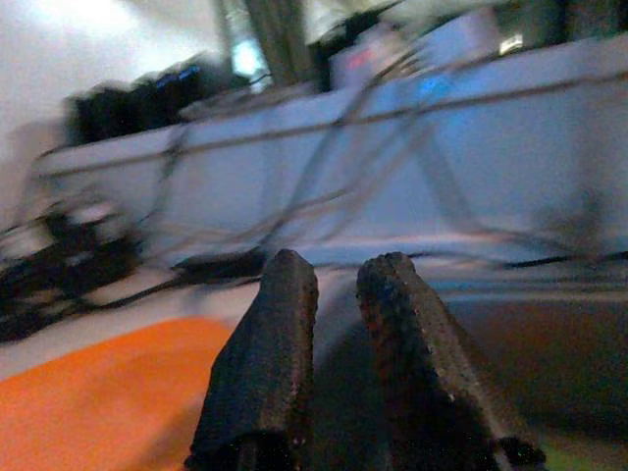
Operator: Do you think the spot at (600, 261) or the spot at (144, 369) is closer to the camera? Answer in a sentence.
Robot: From the camera's viewpoint, the closer of the spot at (600, 261) and the spot at (144, 369) is the spot at (144, 369).
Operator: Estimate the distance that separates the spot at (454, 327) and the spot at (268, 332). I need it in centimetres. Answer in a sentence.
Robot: The straight-line distance between the spot at (454, 327) and the spot at (268, 332) is 3.4 cm.
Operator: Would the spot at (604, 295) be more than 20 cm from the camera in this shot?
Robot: Yes
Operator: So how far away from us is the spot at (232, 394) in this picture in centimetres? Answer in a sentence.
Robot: In camera coordinates, the spot at (232, 394) has a depth of 6.0 cm.
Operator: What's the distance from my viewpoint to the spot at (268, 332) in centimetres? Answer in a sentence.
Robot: The estimated depth of the spot at (268, 332) from the camera is 6.8 cm.
